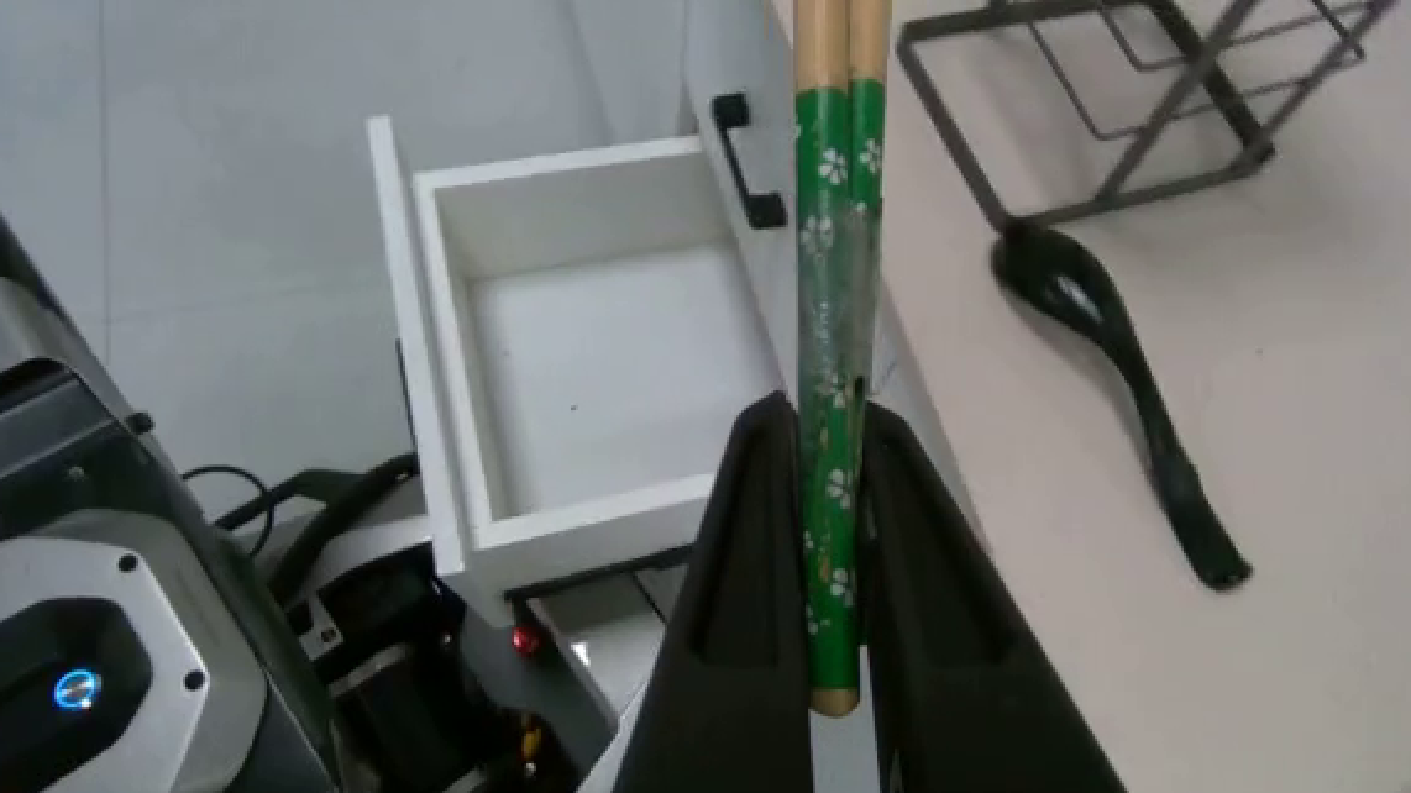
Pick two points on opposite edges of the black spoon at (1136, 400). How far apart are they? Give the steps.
Physical size ≈ 16.9 cm
Opposite edges: (1017, 222), (1251, 571)
Size in the image = √((1251 − 1017)² + (571 − 222)²) = 420 px
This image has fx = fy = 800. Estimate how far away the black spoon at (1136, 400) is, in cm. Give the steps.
Distance = focal length × physical size ÷ size in the image = 800 × 16.9 ÷ 420 = 32.2 cm
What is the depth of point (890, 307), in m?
0.339
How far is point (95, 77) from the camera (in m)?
1.236
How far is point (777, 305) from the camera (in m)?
0.553
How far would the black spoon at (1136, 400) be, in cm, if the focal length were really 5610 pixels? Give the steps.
Distance = focal length × physical size ÷ size in the image = 5610 × 16.9 ÷ 420 = 225.7 cm
